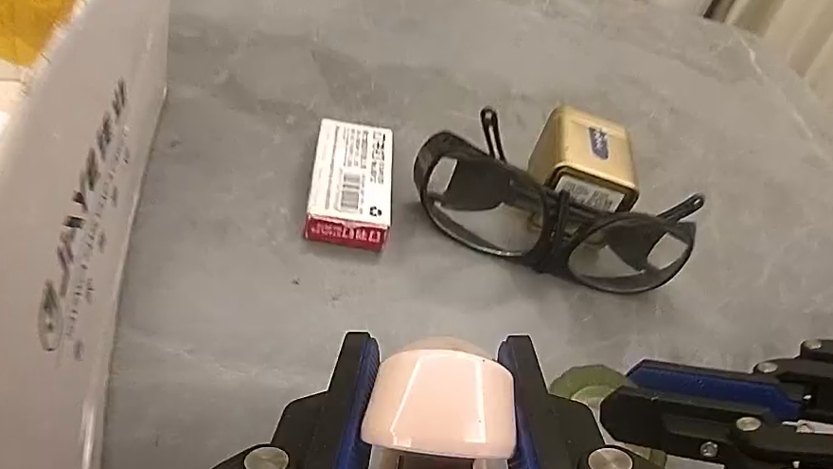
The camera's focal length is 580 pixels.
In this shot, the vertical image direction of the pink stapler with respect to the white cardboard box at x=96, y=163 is down.
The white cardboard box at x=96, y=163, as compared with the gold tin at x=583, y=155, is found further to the left in the image.
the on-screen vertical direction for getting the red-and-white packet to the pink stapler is down
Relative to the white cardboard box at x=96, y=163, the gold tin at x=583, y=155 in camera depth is farther.
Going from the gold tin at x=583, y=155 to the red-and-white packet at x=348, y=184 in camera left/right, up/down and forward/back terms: 11 cm left, 1 cm down and 1 cm back.
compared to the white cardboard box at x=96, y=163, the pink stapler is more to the right in this shot.
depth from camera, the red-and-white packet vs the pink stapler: farther
